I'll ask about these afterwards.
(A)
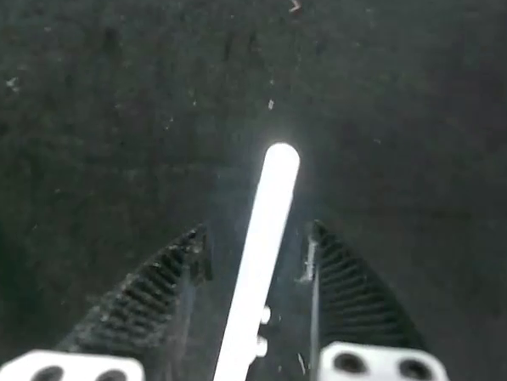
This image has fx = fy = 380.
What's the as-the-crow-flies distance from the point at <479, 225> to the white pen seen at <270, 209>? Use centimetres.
I'd say 7.9 cm.
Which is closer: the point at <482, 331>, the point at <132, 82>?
Going with the point at <132, 82>.
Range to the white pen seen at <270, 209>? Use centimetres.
The depth is 14.0 cm.
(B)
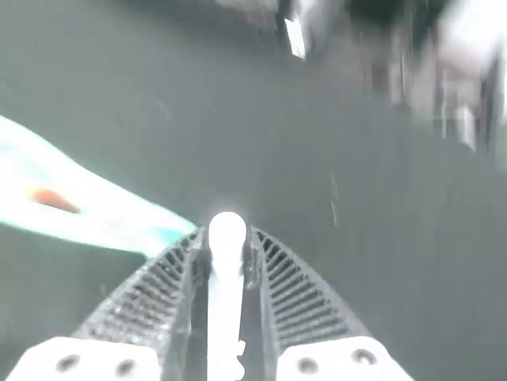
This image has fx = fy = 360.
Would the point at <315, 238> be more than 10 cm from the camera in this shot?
Yes.
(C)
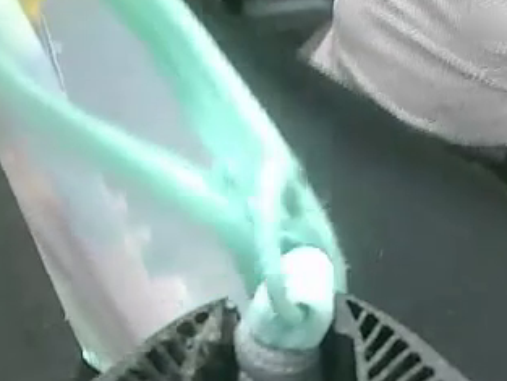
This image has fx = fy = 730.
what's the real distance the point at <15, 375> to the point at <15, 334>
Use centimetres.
approx 2.1 cm
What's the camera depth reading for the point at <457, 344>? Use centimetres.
Approximately 37.4 cm.
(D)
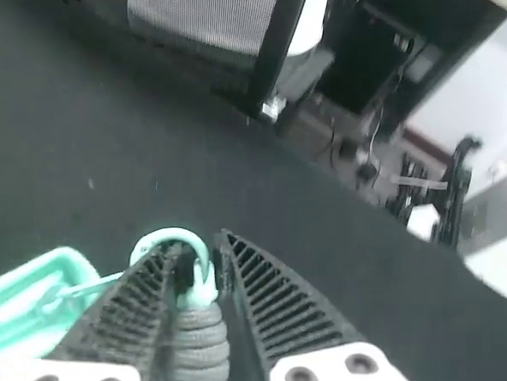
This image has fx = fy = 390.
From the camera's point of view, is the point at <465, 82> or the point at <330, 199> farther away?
I think the point at <465, 82>.
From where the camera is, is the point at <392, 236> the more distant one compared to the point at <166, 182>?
Yes.
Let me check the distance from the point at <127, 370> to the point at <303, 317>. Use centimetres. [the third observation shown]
About 3.0 cm apart.
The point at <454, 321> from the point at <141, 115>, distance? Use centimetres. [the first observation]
Estimated: 14.6 cm.
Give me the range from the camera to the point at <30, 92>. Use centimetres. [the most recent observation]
Its depth is about 37.6 cm.
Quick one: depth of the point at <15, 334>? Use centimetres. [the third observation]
Close to 32.6 cm.
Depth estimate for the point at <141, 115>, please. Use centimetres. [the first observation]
About 13.4 cm.
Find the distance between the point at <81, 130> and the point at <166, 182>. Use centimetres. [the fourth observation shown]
They're about 9.6 cm apart.
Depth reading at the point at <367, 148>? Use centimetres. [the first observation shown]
Somewhere near 13.8 cm.
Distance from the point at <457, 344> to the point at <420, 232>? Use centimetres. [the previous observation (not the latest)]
~8.6 cm
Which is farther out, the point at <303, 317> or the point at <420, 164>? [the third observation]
The point at <420, 164> is farther.
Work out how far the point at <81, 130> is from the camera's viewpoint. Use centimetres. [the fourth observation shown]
It's about 37.1 cm away.
